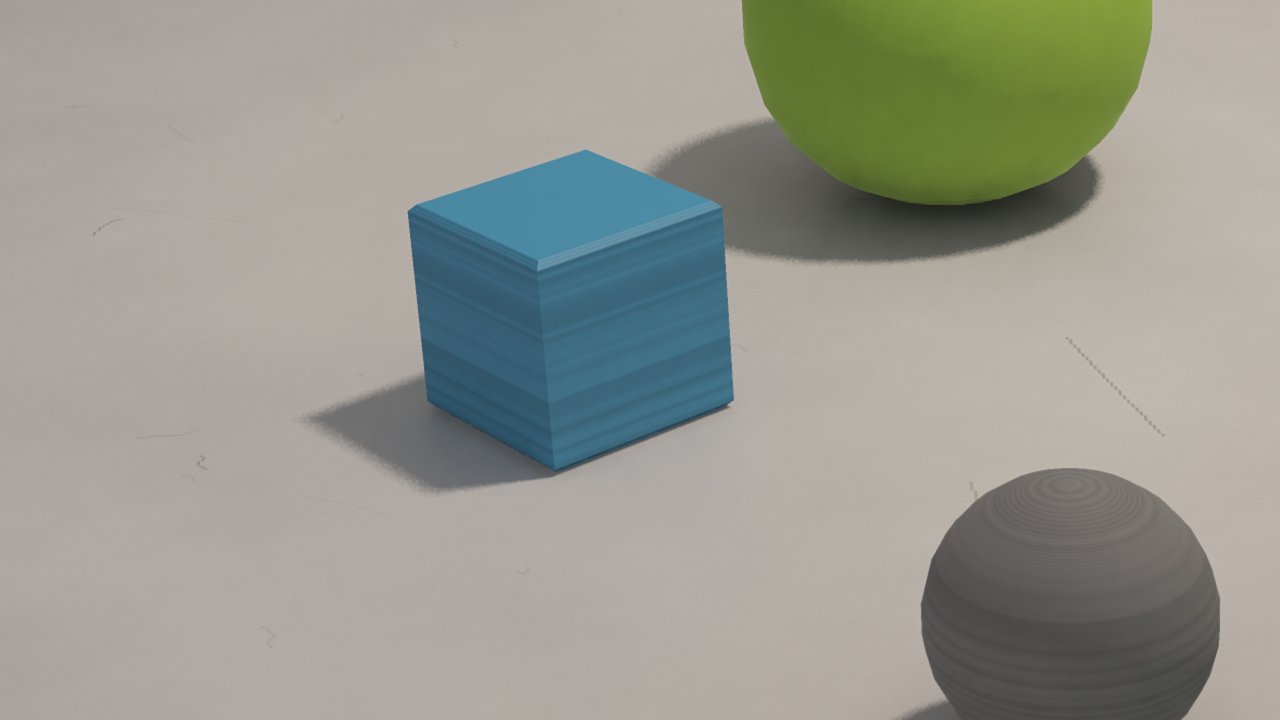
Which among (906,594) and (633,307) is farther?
(633,307)

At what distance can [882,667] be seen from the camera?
474 mm

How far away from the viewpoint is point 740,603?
49.6cm

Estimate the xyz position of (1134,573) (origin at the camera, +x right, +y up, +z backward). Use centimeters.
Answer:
(6.7, -2.9, -42.3)

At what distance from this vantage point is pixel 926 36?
0.599 meters

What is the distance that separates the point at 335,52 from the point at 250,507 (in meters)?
0.246

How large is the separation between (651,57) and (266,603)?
0.885 feet

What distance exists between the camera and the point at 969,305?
1.958ft

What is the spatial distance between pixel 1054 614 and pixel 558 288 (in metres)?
0.137

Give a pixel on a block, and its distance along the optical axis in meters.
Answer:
(572, 307), 0.533 meters

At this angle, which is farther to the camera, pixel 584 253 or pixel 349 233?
pixel 349 233

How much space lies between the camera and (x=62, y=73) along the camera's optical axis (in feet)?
2.502

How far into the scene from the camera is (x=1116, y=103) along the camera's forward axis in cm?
62.2

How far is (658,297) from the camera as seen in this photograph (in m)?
0.544

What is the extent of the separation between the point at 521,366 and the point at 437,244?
2.8cm

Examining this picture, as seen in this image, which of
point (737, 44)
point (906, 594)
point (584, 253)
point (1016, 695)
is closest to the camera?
point (1016, 695)

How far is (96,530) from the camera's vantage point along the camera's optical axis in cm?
53.5

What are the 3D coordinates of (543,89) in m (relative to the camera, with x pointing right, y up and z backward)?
(-0.023, 0.063, -0.728)
